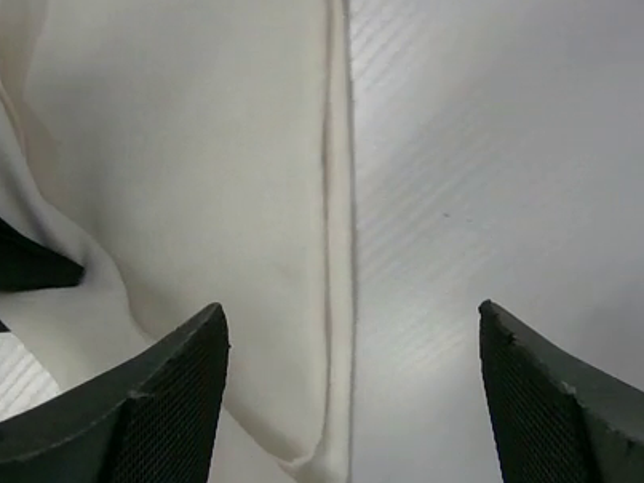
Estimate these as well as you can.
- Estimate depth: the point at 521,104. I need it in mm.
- 204 millimeters
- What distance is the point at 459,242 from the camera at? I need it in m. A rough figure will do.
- 0.22 meters
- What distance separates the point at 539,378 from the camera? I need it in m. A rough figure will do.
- 0.10 meters
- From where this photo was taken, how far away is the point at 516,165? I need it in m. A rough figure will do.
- 0.21 meters
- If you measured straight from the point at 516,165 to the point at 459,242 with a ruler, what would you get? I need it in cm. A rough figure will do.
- 3 centimeters
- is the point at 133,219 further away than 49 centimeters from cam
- nope
